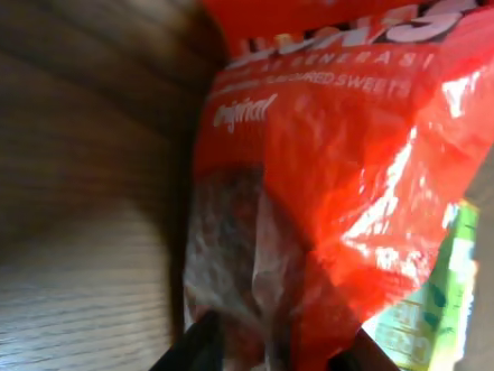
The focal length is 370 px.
<question>Is the packet at (314, 205) further left than the gripper is?</question>
<answer>nope</answer>
<question>Find the gripper-frame vertical offset from the pointing axis to the packet at (314, 205). Answer in centimetres. Roughly is fine.</question>
<answer>4 centimetres up</answer>
